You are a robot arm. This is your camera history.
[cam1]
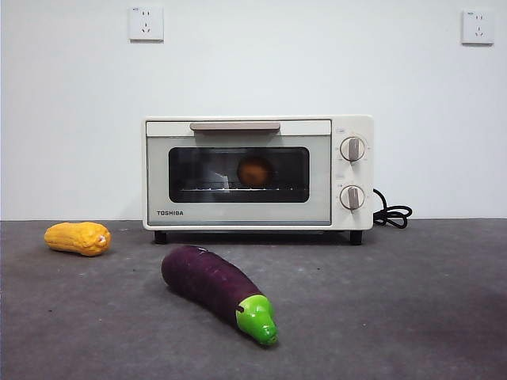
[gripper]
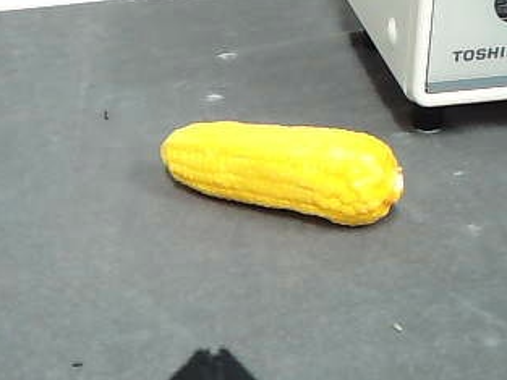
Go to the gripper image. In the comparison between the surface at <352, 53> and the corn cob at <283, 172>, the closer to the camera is the corn cob at <283, 172>.
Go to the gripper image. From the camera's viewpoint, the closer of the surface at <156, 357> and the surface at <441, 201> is the surface at <156, 357>.
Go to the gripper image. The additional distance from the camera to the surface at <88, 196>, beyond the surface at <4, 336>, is 0.098 meters.
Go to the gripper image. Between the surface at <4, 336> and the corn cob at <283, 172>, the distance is 0.150 meters.
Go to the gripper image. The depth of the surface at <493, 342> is 0.294 meters.
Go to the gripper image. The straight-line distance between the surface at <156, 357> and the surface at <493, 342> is 0.134 meters.
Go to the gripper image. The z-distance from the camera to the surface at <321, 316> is 0.311 meters.
